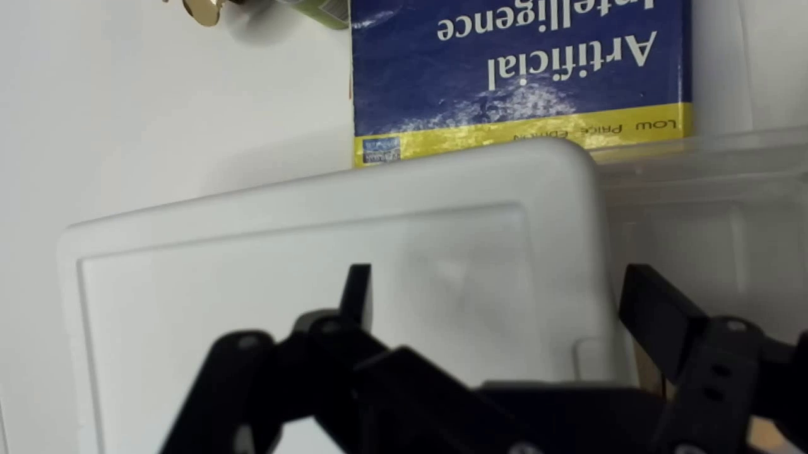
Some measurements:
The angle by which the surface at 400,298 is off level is 3 deg.
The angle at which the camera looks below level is 63 deg.
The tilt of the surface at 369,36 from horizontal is 3 deg.
